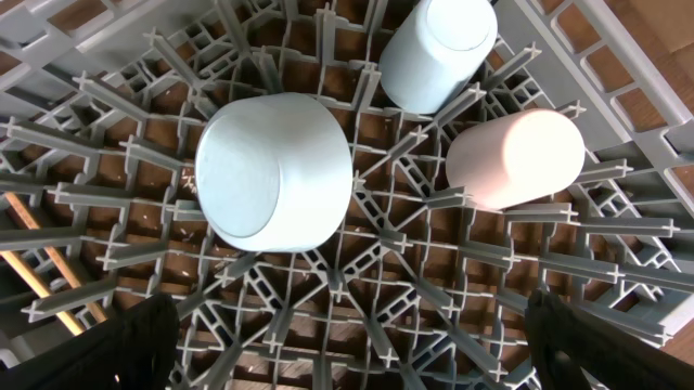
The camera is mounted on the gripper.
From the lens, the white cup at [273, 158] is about 20.7 cm away.
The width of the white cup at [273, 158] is 10.9 cm.
